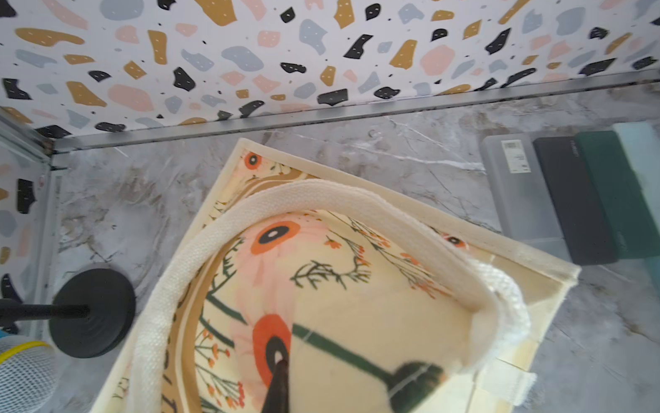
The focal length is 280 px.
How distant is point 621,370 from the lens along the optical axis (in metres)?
0.426

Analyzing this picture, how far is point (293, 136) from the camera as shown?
1.588 feet

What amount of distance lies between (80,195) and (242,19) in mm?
359

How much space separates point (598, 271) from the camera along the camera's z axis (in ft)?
1.538

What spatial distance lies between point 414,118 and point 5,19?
22.19 inches

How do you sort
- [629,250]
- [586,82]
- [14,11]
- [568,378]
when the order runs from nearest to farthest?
1. [14,11]
2. [568,378]
3. [629,250]
4. [586,82]

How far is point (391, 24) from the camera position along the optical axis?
1.351ft

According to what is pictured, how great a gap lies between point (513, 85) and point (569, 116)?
106 millimetres

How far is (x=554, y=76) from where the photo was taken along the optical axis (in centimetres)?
59.4

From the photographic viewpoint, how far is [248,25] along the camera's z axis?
1.184 ft

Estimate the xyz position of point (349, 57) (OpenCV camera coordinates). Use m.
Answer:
(0.026, -0.213, 0.445)

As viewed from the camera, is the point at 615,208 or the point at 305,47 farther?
the point at 615,208

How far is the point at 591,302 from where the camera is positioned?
0.452 m

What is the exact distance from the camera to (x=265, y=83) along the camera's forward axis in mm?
450

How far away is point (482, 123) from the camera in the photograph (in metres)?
0.532

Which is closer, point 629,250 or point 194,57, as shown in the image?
point 194,57

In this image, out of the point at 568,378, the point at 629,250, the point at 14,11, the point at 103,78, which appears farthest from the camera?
the point at 629,250

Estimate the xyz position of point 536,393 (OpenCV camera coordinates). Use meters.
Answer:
(0.277, 0.238, 0.403)

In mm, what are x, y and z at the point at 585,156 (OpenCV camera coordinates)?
(402, -74, 498)

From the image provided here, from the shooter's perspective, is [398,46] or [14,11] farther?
[398,46]

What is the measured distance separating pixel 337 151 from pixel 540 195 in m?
0.319

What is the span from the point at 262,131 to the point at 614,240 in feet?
1.827

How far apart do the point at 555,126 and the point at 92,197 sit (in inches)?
31.31
